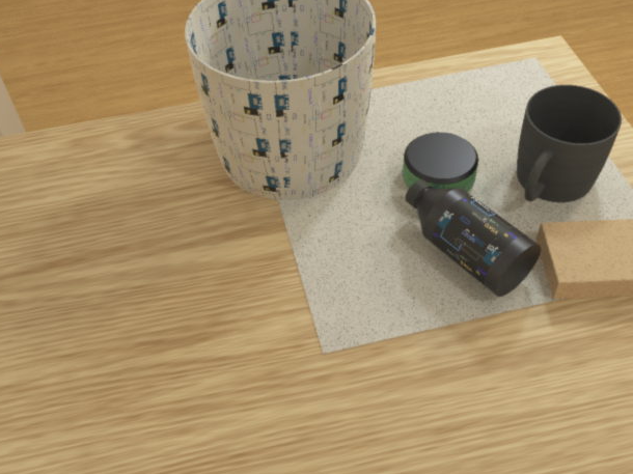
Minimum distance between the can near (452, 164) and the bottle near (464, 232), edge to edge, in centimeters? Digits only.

0.8

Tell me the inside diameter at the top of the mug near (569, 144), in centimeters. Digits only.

9.5

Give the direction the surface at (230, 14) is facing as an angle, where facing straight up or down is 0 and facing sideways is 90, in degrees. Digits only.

88

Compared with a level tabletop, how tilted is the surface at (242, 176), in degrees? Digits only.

82

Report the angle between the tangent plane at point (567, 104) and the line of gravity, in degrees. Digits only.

1

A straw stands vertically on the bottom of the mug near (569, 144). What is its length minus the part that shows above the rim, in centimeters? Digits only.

9.1

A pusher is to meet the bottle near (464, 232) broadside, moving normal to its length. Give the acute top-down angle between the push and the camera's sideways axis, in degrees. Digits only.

37

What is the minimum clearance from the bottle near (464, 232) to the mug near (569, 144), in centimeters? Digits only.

4.5

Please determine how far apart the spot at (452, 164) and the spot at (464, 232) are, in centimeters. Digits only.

12.3

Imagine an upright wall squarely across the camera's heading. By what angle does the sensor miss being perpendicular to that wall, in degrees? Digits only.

40

